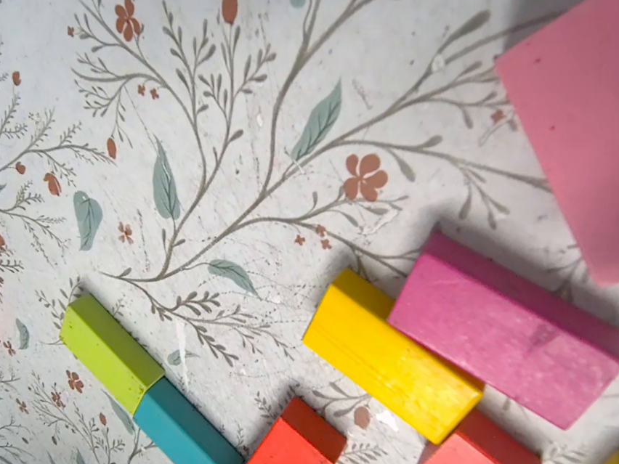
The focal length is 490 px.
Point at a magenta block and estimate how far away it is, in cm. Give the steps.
Position in the image: (523, 340)
Edge pixels: (483, 381), (535, 285)
Span in the image = √((535 − 483)² + (381 − 285)²) = 109 px
Actual span ≈ 3.1 cm
Distance from the camera = focal length × actual span ÷ span in the image = 490 × 3.1 ÷ 109 = 13.9 cm
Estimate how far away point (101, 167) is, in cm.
22.3
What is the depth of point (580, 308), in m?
0.142
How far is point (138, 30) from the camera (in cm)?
18.3
